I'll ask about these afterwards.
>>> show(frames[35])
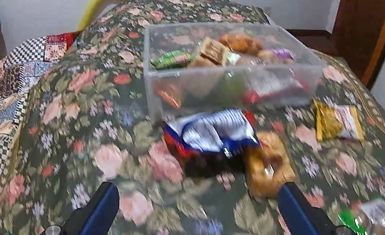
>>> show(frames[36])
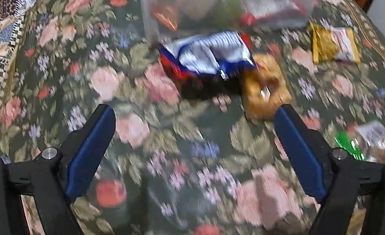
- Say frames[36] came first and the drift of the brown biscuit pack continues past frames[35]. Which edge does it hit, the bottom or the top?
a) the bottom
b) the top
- a
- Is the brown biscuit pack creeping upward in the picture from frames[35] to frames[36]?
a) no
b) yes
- b
